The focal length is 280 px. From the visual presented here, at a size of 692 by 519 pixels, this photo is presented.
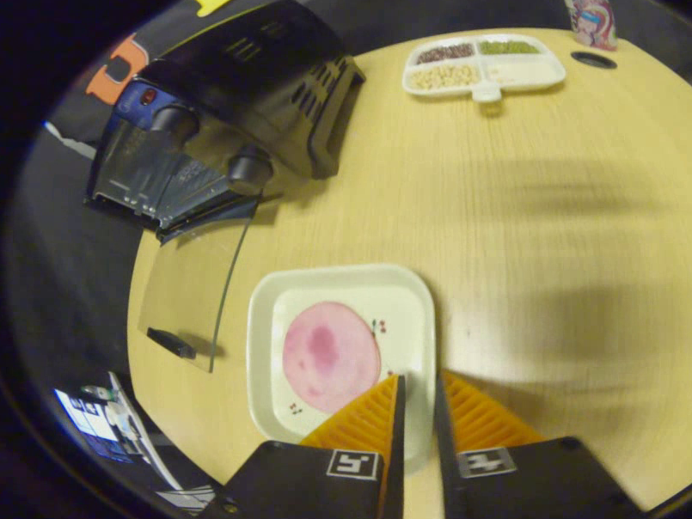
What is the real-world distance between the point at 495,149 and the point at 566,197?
0.215 feet

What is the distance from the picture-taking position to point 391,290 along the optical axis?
6.78 inches

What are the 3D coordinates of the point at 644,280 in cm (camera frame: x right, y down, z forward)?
(16.3, 1.2, 8.5)

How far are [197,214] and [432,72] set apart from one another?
1.066 ft

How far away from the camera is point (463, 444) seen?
0.217 feet

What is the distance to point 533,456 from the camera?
45 millimetres

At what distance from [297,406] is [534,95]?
34.9 cm

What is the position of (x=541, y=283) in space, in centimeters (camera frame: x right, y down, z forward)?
(10.6, 1.5, 12.4)

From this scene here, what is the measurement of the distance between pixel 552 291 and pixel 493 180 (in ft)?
0.30

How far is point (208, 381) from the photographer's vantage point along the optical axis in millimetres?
275

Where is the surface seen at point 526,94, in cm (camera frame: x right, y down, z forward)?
(14.3, -17.0, 16.1)

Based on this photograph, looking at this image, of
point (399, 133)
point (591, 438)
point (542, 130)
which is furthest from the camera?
point (399, 133)

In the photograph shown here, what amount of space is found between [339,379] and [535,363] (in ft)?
0.41

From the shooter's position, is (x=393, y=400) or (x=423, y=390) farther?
(x=423, y=390)

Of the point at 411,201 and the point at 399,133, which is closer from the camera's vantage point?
the point at 411,201

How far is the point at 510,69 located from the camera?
0.17 metres

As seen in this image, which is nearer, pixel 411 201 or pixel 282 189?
pixel 411 201

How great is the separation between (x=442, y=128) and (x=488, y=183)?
0.08 meters

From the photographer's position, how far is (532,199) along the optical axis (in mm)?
140

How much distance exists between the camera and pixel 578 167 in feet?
0.41

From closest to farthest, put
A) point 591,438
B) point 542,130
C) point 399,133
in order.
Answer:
point 591,438 < point 542,130 < point 399,133

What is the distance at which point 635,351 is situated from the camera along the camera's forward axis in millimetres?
78

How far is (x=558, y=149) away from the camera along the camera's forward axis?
0.447 feet
